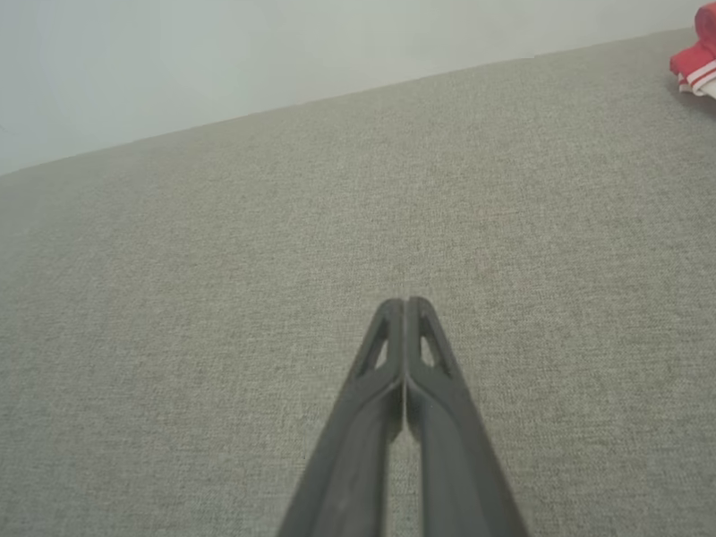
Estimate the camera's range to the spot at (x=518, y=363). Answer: ~0.154 meters
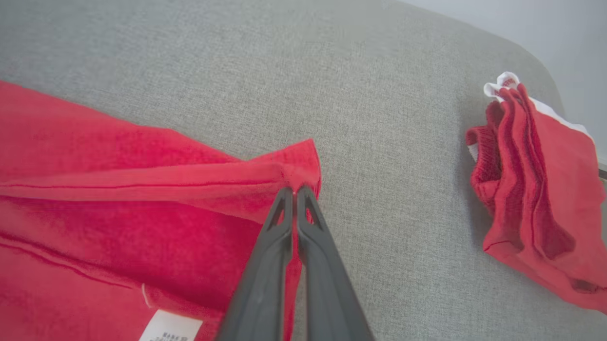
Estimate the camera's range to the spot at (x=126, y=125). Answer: ~0.161 meters
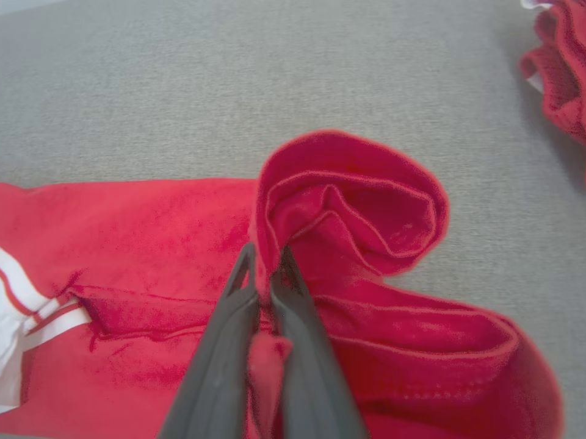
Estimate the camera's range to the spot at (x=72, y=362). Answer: ~0.149 meters
